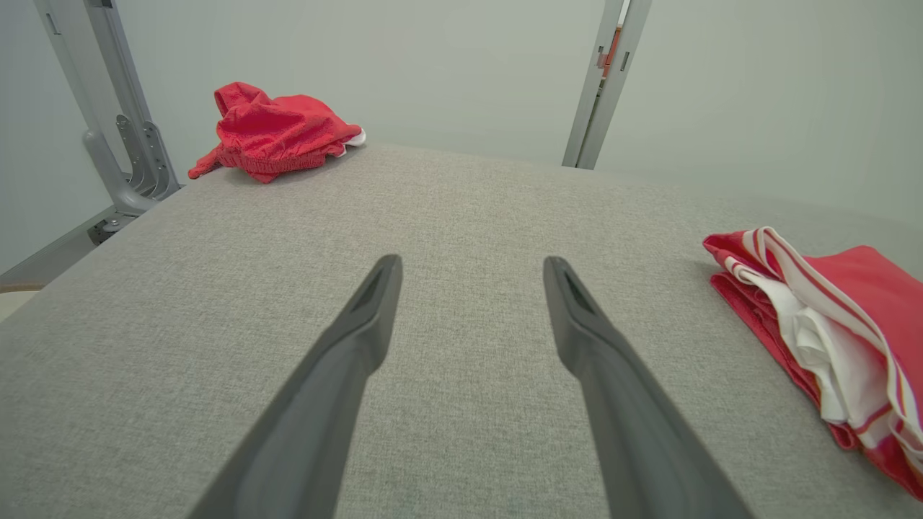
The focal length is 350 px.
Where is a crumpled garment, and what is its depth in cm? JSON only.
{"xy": [278, 133], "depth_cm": 35.4}
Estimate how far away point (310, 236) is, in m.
0.294
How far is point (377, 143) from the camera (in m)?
0.499
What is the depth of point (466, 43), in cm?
67.4
